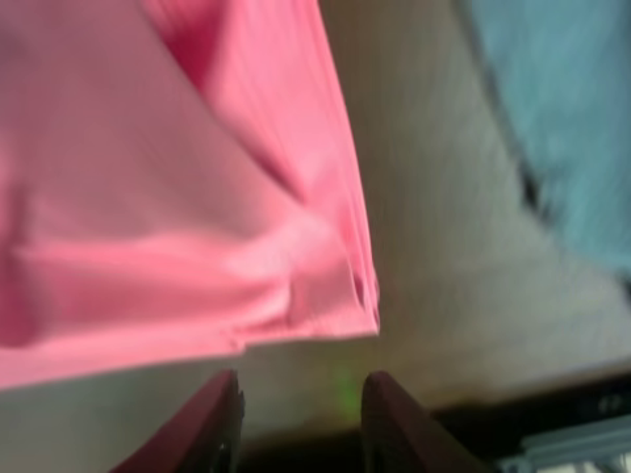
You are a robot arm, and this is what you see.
how far away is the point at (250, 268) from the camera in this shot
I need it in meters.
0.157 meters, roughly.
Nearer to camera: the point at (563, 334), or the point at (345, 330)?
That's the point at (345, 330).
Say the depth of the point at (87, 304). I need it in meters.
Around 0.164 meters.
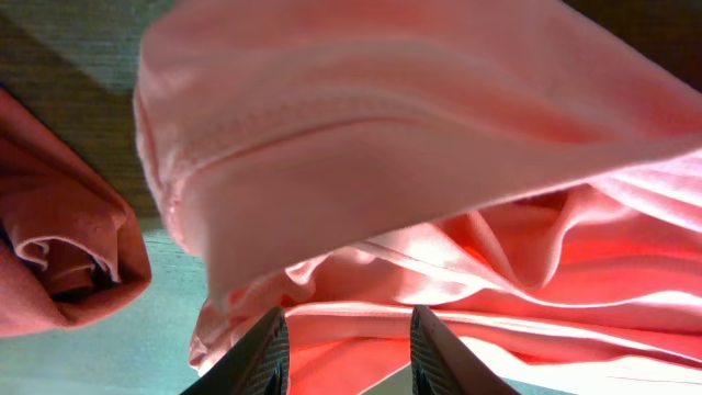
how far away is the point at (169, 298) from the camera in this shot
I need it in meters.
0.182 meters, roughly.
Nearer to camera: the point at (452, 314), or the point at (192, 278)?
That's the point at (452, 314).
Say the depth of the point at (604, 64). I need it in meters.
Around 0.070 meters.
